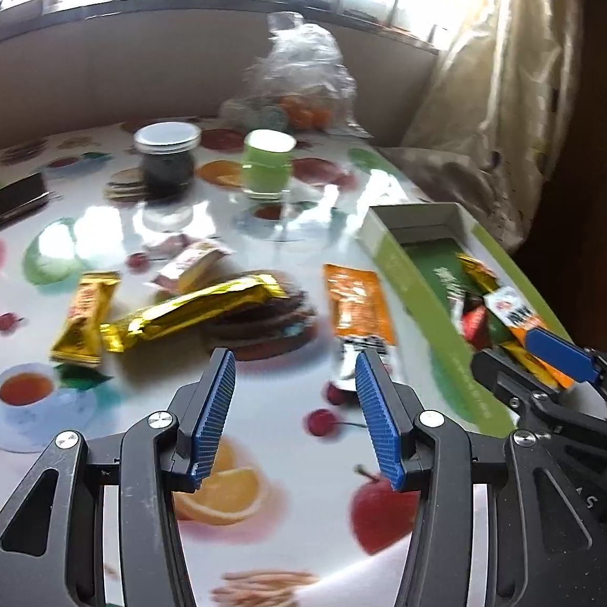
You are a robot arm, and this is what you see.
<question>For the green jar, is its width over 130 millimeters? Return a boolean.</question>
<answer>False</answer>
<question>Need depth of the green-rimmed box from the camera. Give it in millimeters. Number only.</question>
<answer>339</answer>
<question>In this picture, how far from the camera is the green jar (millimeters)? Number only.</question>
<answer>315</answer>
